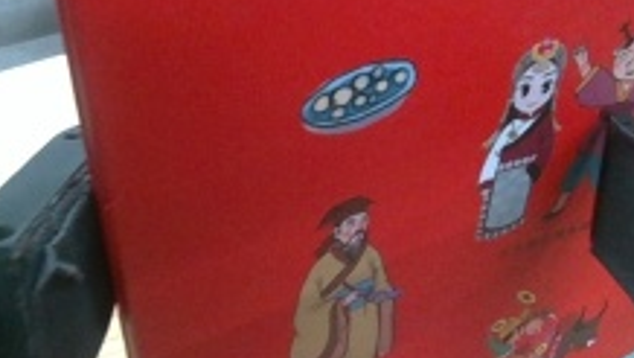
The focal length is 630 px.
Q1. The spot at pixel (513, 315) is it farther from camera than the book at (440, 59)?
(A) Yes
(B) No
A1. (A)

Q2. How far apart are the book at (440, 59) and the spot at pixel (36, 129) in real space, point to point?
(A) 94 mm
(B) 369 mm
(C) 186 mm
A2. (B)

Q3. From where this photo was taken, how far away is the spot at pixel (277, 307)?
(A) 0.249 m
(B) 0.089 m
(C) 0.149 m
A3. (B)

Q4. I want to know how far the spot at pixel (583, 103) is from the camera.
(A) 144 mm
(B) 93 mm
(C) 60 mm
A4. (B)

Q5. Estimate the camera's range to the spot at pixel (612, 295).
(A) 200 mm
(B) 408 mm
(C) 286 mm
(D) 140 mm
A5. (D)

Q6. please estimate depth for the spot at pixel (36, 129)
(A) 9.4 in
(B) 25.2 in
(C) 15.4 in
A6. (C)

